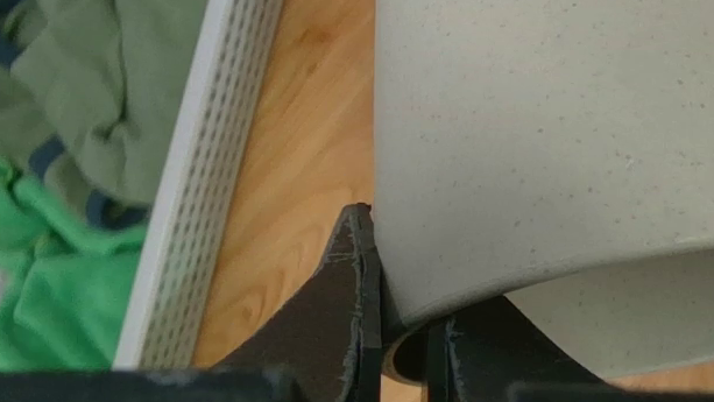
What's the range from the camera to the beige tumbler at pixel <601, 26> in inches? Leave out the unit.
3.8
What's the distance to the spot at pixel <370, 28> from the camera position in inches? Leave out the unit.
17.8
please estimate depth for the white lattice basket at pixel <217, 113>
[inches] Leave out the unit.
16.0
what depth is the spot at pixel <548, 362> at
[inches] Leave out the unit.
3.0
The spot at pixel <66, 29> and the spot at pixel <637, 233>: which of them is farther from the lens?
spot at pixel <66, 29>
